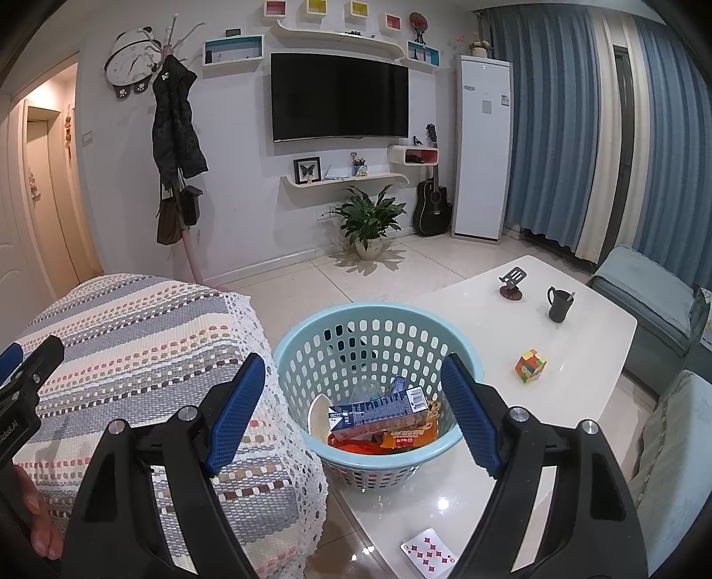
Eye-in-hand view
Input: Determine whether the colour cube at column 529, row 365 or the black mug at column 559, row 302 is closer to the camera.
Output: colour cube
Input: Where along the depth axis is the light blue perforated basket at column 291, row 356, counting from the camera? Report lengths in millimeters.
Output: 367
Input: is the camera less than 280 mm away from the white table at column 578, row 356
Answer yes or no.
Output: No
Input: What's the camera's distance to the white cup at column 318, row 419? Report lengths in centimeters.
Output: 40.6
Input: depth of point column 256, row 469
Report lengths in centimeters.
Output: 16.2
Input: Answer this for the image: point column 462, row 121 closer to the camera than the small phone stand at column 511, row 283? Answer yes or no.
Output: No
